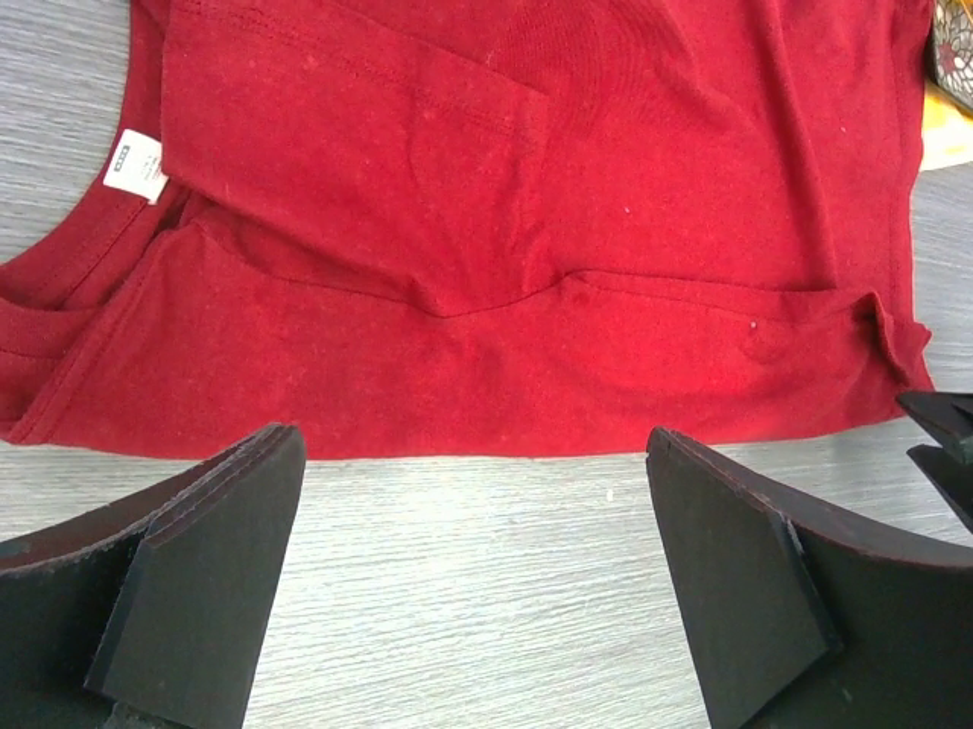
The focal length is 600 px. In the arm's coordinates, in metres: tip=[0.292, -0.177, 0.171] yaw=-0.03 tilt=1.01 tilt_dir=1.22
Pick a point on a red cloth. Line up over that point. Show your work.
Red cloth: pixel (472, 227)
Going straight down, the gripper lands at: (334, 420)
Offset right in the image ≈ 0.068 m
Offset up in the image ≈ 0.100 m
Image right, in the arm's axes = (cos(yaw), sin(yaw)) = (cos(-0.03), sin(-0.03)) = (1.000, -0.030)
Image up, in the arm's axes = (-sin(yaw), cos(yaw)) = (0.030, 1.000)
Move = offset right * image right + offset up * image up = 0.068 * (1.000, -0.030) + 0.100 * (0.030, 1.000) = (0.071, 0.098) m
Target = tip + move = (0.292, -0.177) + (0.071, 0.098) = (0.363, -0.079) m
Length of the move = sqrt(0.071^2 + 0.098^2) = 0.121 m
Lined up before moving (within 0.02 m)? 0.121 >= 0.02, so no
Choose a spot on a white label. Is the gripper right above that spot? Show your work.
White label: pixel (133, 173)
Going straight down, the gripper lands at: (334, 420)
Offset right in the image ≈ -0.086 m
Offset up in the image ≈ 0.100 m
Image right, in the arm's axes = (cos(yaw), sin(yaw)) = (cos(-0.03), sin(-0.03)) = (1.000, -0.030)
Image up, in the arm's axes = (-sin(yaw), cos(yaw)) = (0.030, 1.000)
Move = offset right * image right + offset up * image up = -0.086 * (1.000, -0.030) + 0.100 * (0.030, 1.000) = (-0.083, 0.103) m
Target = tip + move = (0.292, -0.177) + (-0.083, 0.103) = (0.209, -0.074) m
Length of the move = sqrt((-0.083)^2 + 0.103^2) = 0.132 m
Lined up (within 0.02 m)? 0.132 >= 0.02, so no
